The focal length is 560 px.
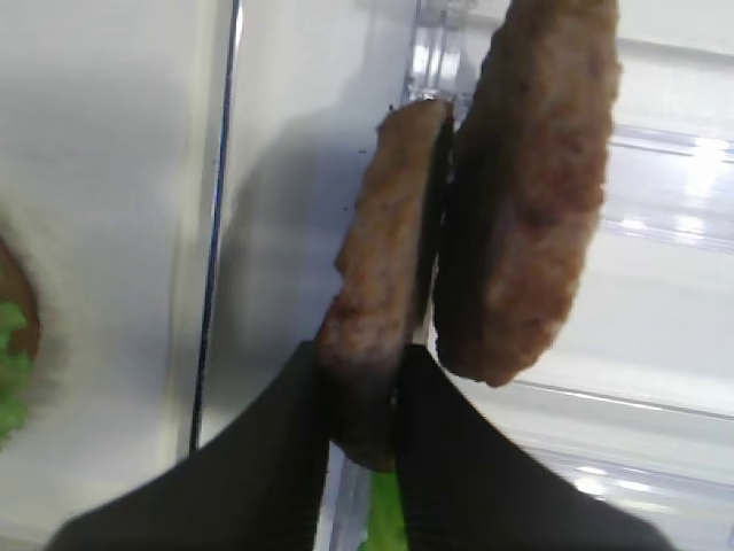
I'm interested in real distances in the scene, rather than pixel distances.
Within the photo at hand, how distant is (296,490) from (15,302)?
0.160 m

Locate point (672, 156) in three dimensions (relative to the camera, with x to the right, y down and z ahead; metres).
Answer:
(0.098, -0.033, 0.183)

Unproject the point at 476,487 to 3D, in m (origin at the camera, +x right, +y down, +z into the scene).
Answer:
(0.013, 0.027, 0.066)

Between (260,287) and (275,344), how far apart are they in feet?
0.074

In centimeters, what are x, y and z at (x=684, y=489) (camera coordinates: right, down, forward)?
(11.5, 8.5, 20.8)

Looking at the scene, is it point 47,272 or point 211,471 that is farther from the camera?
point 47,272

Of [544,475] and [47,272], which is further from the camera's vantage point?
[47,272]

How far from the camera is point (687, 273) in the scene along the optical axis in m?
0.191

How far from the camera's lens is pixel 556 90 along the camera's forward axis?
9.3 centimetres

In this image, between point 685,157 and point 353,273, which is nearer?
point 353,273

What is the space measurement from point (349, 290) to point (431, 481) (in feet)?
0.138

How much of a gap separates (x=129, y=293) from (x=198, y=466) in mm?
148

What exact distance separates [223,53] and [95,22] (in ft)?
0.138

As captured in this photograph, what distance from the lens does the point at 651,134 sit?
18.2 centimetres

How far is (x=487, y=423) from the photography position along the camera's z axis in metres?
0.086

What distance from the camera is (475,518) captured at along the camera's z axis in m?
0.058

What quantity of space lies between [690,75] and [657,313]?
0.079m

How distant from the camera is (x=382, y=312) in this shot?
0.106m

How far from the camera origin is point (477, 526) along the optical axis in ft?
0.184

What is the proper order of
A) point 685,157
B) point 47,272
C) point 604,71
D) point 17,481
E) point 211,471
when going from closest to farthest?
point 211,471 → point 604,71 → point 685,157 → point 47,272 → point 17,481

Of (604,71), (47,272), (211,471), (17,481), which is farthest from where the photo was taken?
(17,481)

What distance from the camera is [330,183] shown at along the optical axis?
0.623 ft

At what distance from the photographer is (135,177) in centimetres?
19.3
